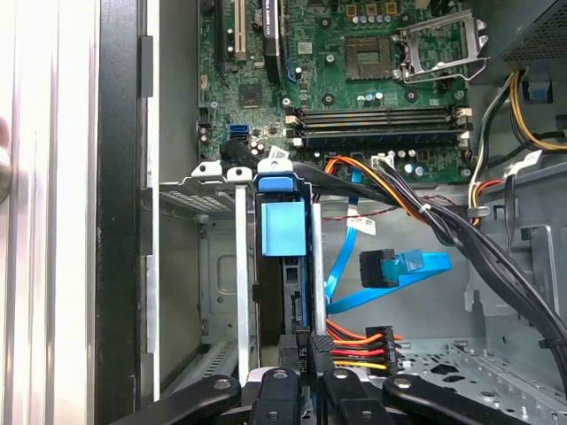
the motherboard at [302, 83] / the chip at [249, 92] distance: 0.049 m
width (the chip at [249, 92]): 0.020 m
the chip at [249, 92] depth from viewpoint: 0.323 m
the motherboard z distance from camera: 0.321 m
